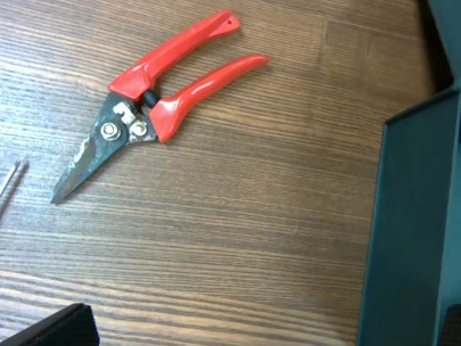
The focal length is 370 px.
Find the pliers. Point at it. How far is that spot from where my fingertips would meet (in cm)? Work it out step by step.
Where the fingertips would meet: at (267, 321), depth ≈ 9.5 cm
Pliers: at (128, 125), depth ≈ 24.0 cm
Forward = object depth − fingertip depth = 24.0 − 9.5 = 14.5 cm
Right of the fingertips ≈ -9.2 cm
Down from the fingertips ≈ -7.6 cm
Distance = √(forward² + right² + down²) = √(14.5² + (-9.2)² + (-7.6)²) = 18.8 cm
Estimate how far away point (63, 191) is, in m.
0.236
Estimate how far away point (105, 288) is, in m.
0.241
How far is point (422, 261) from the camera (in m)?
0.219
